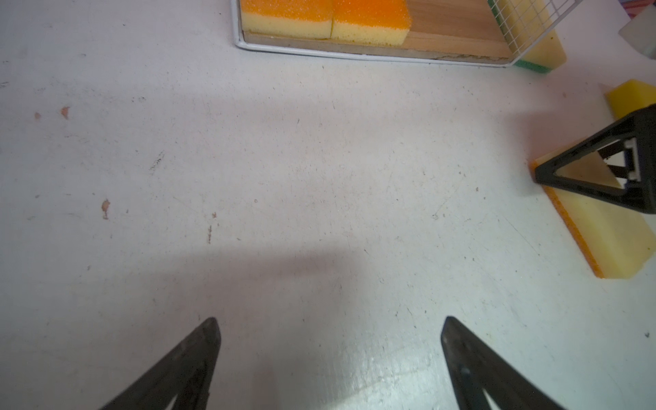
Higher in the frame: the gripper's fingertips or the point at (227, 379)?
The gripper's fingertips are higher in the frame.
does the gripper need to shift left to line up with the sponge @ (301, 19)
yes
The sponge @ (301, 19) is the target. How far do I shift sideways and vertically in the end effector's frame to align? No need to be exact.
The gripper should go 2 centimeters to the left and 12 centimeters up.
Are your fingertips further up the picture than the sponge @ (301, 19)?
No.
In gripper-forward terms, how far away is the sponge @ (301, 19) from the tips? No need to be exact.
15 centimeters in the pointing direction.
